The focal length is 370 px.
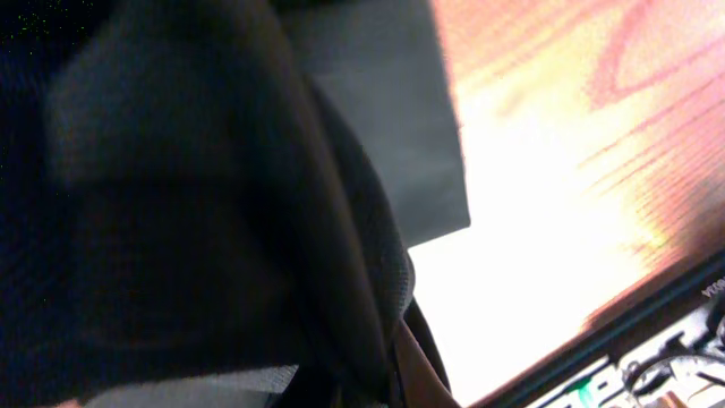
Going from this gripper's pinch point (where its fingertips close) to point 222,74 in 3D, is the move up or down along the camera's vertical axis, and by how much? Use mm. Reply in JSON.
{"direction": "up", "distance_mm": 83}

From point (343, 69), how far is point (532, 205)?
0.144 m

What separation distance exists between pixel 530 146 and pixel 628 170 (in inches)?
2.92

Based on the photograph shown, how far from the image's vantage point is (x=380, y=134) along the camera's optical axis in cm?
19.1

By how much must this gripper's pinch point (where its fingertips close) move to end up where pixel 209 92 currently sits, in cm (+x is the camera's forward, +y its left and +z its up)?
(4.2, 5.7, 7.6)

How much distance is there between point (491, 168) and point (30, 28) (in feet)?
0.702

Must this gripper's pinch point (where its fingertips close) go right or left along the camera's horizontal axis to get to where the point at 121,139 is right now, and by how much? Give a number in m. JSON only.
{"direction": "left", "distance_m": 0.086}

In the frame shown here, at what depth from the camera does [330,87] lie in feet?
0.571

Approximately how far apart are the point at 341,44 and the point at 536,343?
0.256 metres

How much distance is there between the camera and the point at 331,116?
0.545ft

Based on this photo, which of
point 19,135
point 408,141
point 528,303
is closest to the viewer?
point 19,135

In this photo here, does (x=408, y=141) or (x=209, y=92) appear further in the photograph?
(x=408, y=141)

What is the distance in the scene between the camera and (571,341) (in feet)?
0.939

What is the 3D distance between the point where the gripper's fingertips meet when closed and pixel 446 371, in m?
0.211

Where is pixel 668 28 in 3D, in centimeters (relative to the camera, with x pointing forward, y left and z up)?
(19.9, -16.6, 9.6)

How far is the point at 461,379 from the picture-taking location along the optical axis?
0.281 m

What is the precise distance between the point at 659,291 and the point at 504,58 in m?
0.228

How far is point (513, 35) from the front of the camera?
18.6 centimetres

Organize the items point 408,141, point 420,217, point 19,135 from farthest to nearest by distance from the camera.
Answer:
1. point 420,217
2. point 408,141
3. point 19,135

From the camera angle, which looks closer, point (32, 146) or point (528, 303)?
point (32, 146)

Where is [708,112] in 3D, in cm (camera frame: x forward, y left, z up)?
(22.4, -21.1, 5.6)

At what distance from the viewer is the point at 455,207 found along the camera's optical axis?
0.724 feet

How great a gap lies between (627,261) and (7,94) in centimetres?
35.0

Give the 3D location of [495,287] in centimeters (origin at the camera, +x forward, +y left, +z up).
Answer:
(25.1, -8.9, -5.7)

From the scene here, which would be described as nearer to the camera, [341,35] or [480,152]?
[341,35]

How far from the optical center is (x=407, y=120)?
19.3cm

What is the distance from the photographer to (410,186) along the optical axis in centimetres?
20.9
